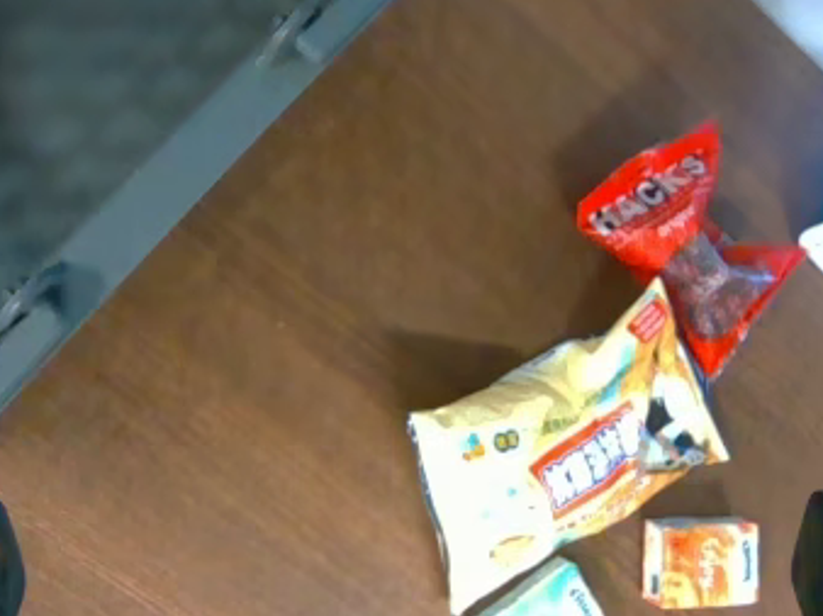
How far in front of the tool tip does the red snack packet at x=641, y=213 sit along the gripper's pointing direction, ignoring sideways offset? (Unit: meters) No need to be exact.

0.40

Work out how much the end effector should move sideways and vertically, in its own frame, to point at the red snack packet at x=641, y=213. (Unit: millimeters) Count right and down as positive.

146, 124

